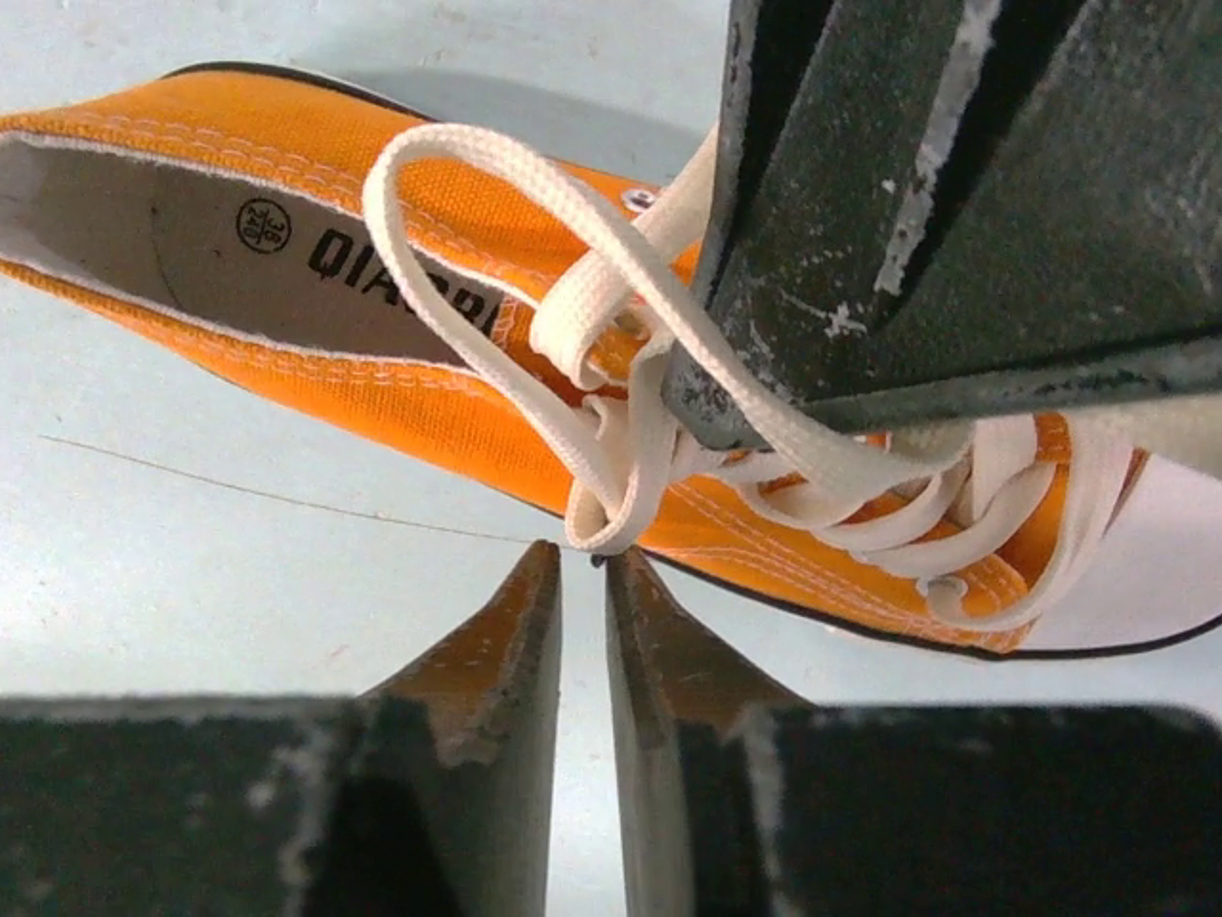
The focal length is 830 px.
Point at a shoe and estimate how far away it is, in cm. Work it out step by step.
Position in the image: (235, 205)
Opposite edges: (117, 93), (1221, 622)
Apparent size = √((1221 - 117)² + (622 - 93)²) = 1224 px
Real size ≈ 22.6 cm
Depth = focal length · real size / apparent size = 830 · 22.6 / 1224 = 15.3 cm
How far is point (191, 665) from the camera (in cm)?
22.1
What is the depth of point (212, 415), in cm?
20.1
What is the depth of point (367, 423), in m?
0.150
